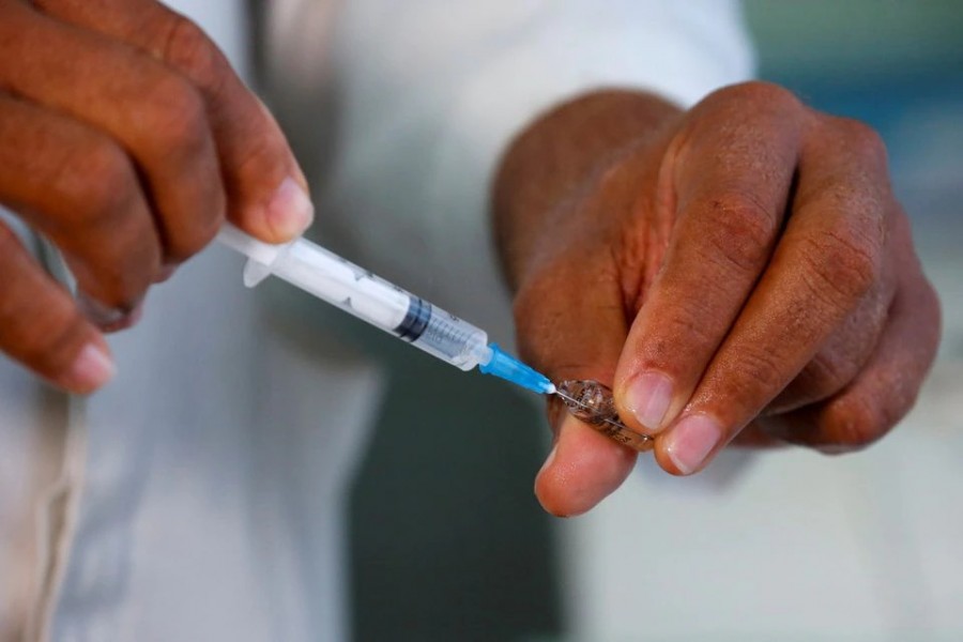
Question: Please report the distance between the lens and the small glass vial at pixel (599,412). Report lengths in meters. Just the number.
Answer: 0.349

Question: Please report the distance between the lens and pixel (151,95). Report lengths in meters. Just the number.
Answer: 0.281

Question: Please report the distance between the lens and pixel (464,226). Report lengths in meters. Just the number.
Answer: 0.490

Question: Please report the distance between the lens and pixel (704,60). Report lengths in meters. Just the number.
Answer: 0.488

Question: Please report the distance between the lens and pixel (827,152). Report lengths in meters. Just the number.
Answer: 0.374

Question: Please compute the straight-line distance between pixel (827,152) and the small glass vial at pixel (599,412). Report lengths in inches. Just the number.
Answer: 3.9

